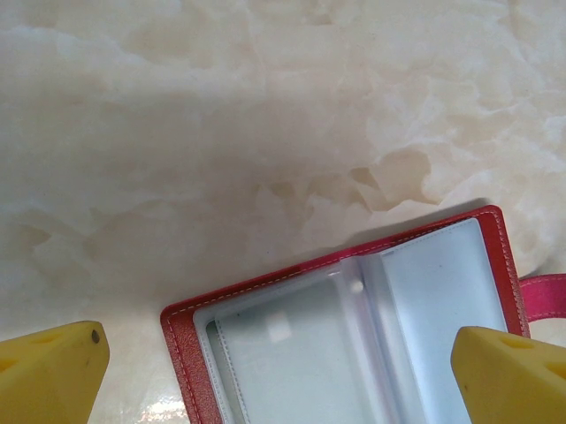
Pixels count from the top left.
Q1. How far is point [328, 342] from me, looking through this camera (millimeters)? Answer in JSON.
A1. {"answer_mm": 148}

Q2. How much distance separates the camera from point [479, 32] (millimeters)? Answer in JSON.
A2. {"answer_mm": 166}

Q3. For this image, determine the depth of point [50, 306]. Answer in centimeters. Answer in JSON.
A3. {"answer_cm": 12.7}

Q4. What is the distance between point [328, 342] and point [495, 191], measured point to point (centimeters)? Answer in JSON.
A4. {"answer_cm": 10.9}

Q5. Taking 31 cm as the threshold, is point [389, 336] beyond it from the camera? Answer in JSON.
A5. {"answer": false}

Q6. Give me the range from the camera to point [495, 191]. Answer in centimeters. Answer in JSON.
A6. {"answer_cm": 16.8}

